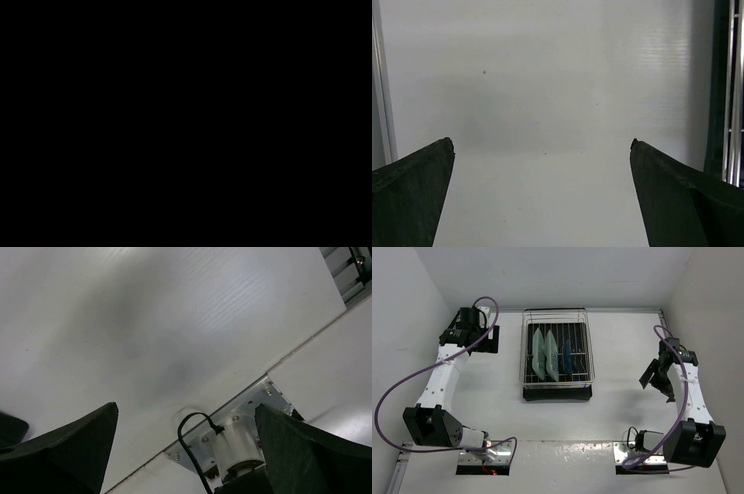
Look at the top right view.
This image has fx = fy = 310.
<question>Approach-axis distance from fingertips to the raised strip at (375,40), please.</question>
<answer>0.248m along the approach axis.</answer>
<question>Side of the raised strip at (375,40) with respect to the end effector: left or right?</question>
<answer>Left.</answer>
